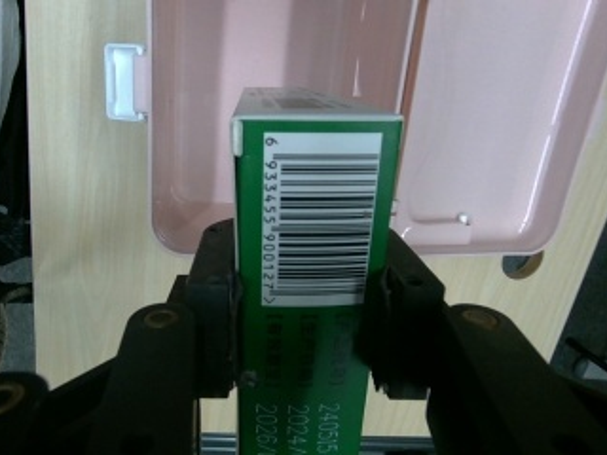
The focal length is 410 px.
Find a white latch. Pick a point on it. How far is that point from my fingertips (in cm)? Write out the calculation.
Where the fingertips would meet: at (291, 251), depth ≈ 11.2 cm
White latch: at (124, 63), depth ≈ 25.8 cm
Forward = object depth − fingertip depth = 25.8 − 11.2 = 14.6 cm
Right of the fingertips ≈ -9.3 cm
Down from the fingertips ≈ -10.9 cm
Distance = √(forward² + right² + down²) = √(14.6² + (-9.3)² + (-10.9)²) = 20.5 cm
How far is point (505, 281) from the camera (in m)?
0.463
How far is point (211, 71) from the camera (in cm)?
35.9
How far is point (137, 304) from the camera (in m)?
0.423
